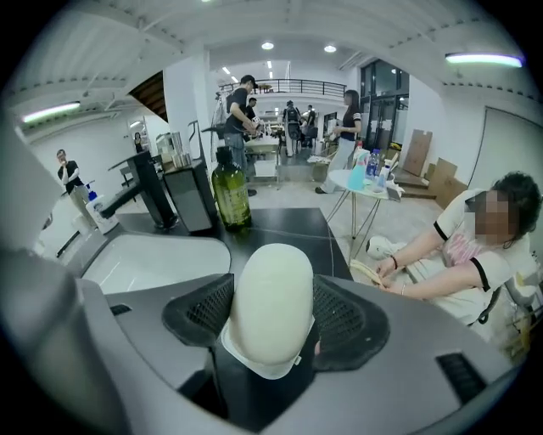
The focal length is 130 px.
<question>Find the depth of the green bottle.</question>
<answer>21.1 centimetres</answer>
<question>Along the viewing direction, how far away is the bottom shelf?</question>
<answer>Not visible</answer>
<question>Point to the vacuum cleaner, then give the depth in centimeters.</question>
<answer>Not in the image</answer>
